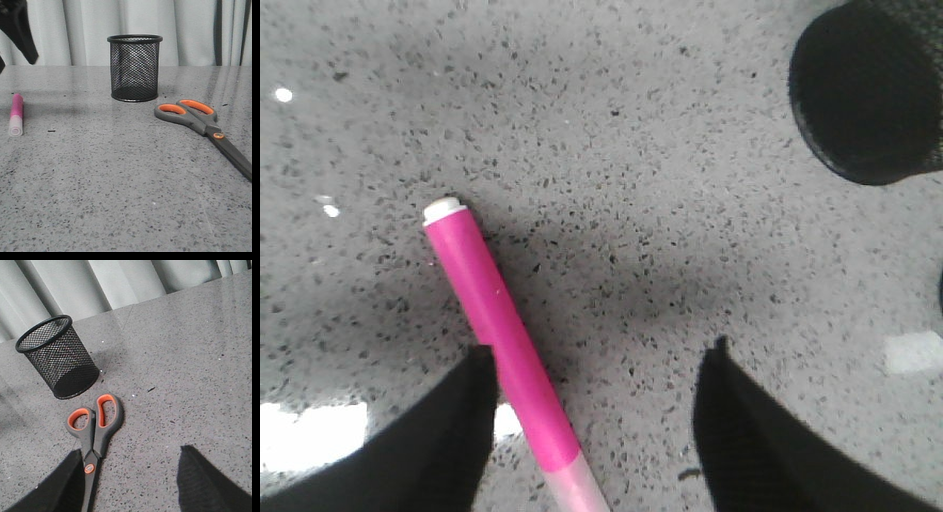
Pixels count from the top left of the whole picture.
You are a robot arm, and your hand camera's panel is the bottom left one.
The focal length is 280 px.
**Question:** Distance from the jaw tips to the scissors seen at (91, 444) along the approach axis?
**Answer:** About 18.6 centimetres.

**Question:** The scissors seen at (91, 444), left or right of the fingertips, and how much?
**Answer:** Left: 4.5 centimetres.

